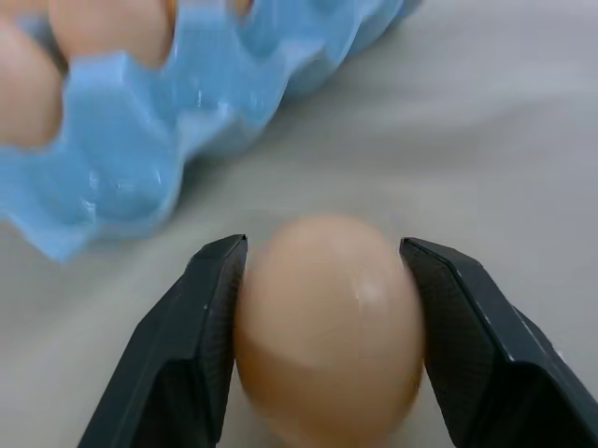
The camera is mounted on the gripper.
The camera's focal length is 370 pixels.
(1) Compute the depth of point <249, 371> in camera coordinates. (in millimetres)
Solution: About 74 millimetres.
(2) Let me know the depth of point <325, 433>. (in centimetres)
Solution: About 6.7 centimetres from the camera.
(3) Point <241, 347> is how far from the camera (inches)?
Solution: About 3.0 inches.
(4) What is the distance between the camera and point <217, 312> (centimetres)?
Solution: I'd estimate 6.7 centimetres.
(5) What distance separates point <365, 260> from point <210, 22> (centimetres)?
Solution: Best guess: 10.0 centimetres.
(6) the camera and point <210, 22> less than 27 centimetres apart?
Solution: yep
